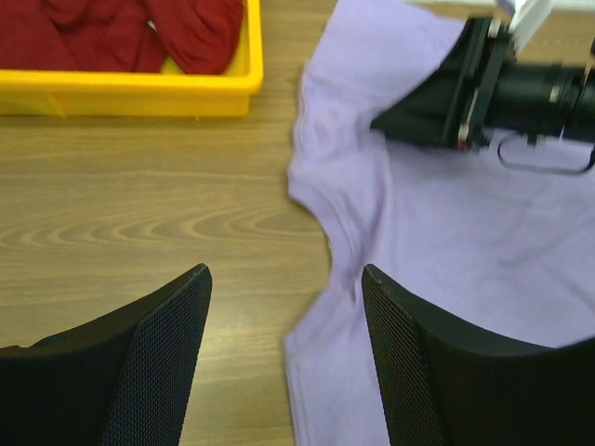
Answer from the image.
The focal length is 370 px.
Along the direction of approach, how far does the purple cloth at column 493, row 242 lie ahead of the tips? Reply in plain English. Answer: Approximately 0.137 meters.
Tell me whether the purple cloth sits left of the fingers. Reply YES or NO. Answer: NO
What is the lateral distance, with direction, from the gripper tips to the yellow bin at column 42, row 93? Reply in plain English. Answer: That's 0.217 meters left.
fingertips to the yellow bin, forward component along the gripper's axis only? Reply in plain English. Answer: Roughly 0.209 meters.
